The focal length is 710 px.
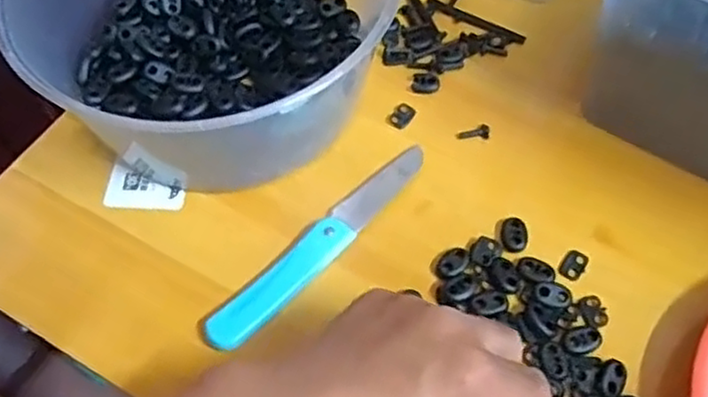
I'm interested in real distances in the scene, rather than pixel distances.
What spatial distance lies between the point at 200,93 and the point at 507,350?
245 mm

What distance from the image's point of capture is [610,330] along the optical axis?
383 millimetres

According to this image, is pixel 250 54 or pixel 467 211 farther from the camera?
pixel 250 54

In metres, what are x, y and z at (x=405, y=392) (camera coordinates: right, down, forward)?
(0.021, 0.078, 0.285)

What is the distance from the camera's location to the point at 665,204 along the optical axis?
1.411ft

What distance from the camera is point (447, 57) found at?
48.5cm

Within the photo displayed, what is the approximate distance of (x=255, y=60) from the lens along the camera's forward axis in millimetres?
475

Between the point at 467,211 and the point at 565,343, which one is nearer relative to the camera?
the point at 565,343

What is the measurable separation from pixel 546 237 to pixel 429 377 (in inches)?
6.23

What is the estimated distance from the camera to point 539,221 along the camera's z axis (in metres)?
0.419

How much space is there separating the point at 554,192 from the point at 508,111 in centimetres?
6.6

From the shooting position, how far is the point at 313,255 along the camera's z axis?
0.402m

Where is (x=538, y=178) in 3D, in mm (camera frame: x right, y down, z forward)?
(114, -12, 437)

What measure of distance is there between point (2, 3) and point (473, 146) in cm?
29.0

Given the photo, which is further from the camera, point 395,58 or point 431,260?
point 395,58

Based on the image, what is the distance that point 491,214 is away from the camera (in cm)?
42.2

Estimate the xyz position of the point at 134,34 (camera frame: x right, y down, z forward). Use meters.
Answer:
(-0.148, -0.111, 0.476)

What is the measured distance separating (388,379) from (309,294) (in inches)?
4.57

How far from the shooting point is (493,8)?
51.1 cm

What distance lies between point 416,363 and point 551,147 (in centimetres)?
21.3

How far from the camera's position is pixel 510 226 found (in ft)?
1.363

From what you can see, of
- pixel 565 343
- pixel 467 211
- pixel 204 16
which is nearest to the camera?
pixel 565 343

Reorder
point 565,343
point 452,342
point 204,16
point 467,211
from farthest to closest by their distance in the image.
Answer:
point 204,16, point 467,211, point 565,343, point 452,342
